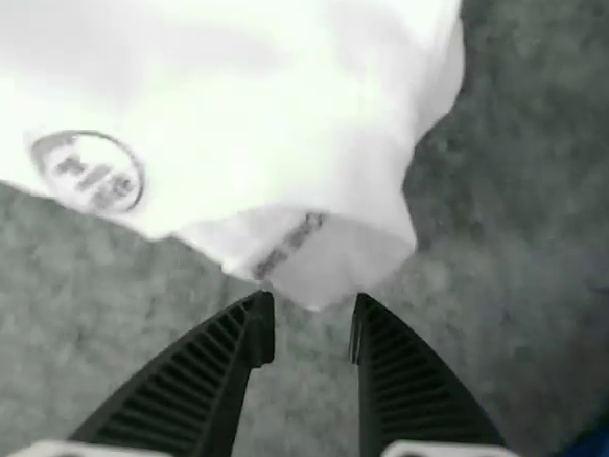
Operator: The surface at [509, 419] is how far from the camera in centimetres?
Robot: 17.6 cm
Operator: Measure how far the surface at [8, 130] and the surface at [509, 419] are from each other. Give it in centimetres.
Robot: 19.1 cm
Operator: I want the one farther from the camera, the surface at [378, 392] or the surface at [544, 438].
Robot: the surface at [544, 438]
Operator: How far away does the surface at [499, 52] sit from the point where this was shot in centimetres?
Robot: 11.0 cm
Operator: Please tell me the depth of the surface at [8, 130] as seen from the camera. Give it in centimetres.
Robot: 12.9 cm
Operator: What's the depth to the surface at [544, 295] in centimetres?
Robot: 14.5 cm
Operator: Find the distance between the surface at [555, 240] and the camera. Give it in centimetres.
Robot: 13.4 cm
